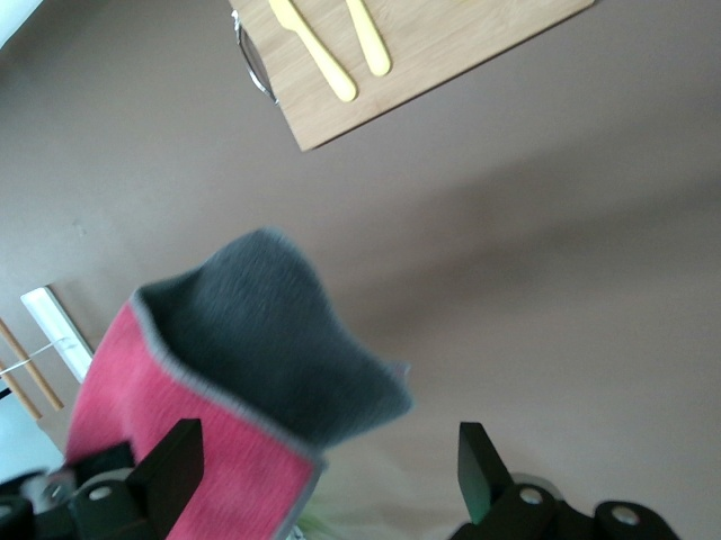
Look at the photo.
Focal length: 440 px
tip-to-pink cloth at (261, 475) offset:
left: 33mm / down: 30mm / forward: 19mm
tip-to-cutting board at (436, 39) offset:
right: 85mm / up: 256mm / forward: 292mm
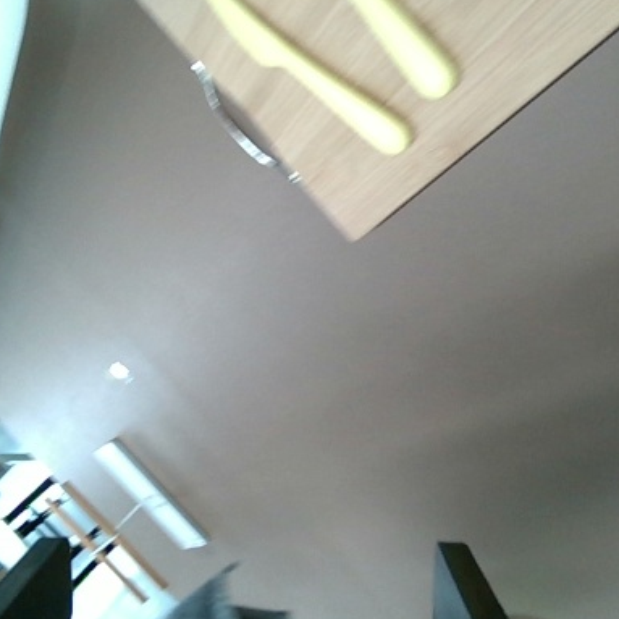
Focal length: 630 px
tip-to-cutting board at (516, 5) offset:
right: 119mm / up: 201mm / forward: 166mm
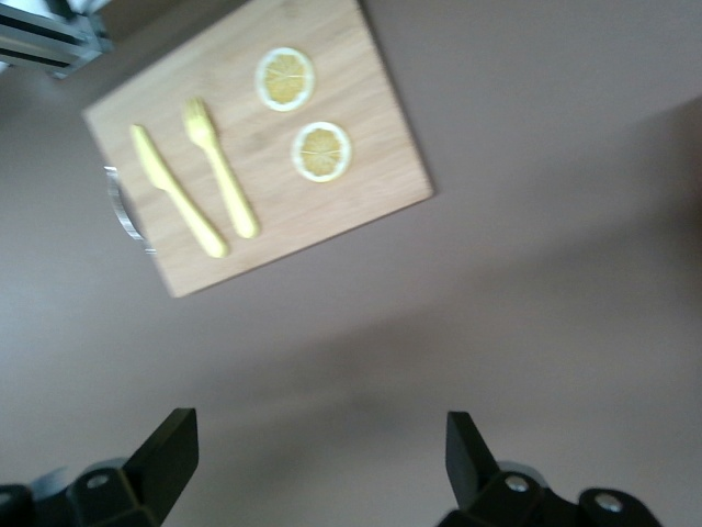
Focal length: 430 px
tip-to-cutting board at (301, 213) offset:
left: 42mm / up: 81mm / forward: 298mm
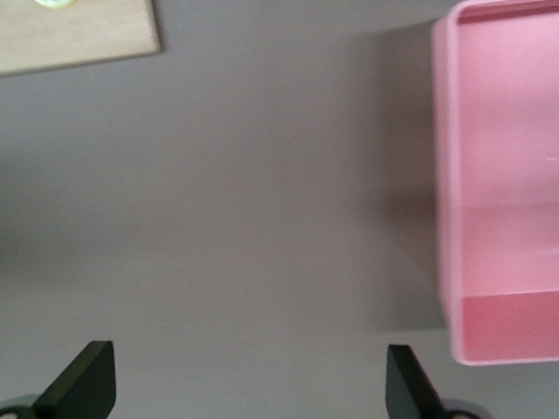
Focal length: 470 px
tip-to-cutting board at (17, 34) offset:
left: 252mm / up: 174mm / forward: 315mm
